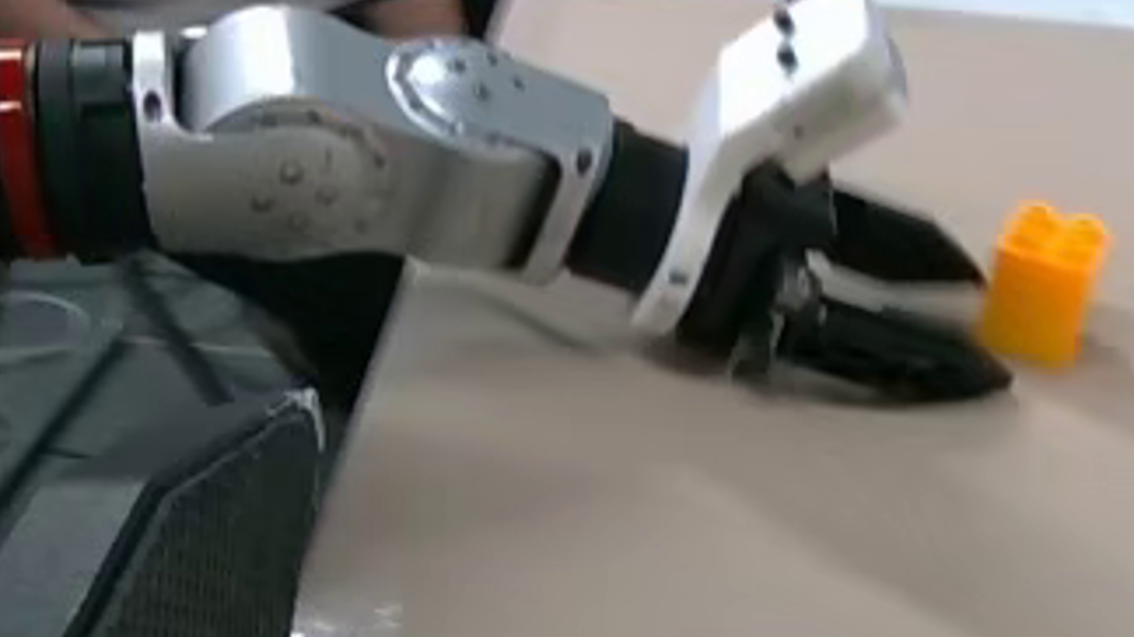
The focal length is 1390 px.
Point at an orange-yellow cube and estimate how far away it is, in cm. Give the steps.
Pixel: (1051, 253)
Opposite edges: (1023, 357), (1061, 215)
Apparent span = sqrt((1061 - 1023)^2 + (357 - 215)^2) = 147 px
Physical span: about 4.6 cm
Distance from the camera = focal length * physical span / apparent span = 1390 * 4.6 / 147 = 43.5 cm
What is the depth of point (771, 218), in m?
0.384
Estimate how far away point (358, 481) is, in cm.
36.6
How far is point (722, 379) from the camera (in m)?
0.416
